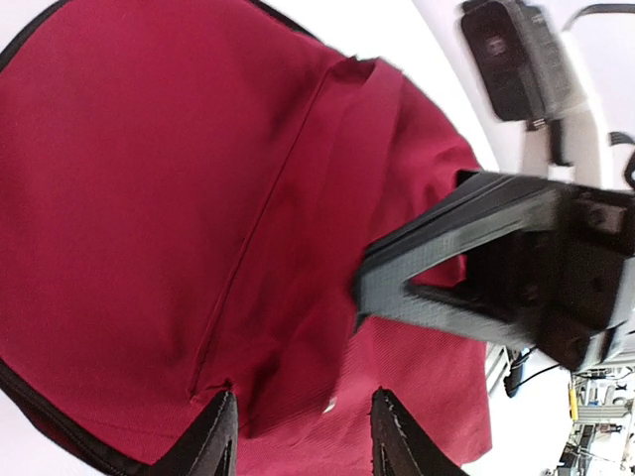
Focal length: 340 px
- What's the distance from the claw tips to the red fabric near (x=149, y=198)? Reply in plain English.
- 4.7 inches.
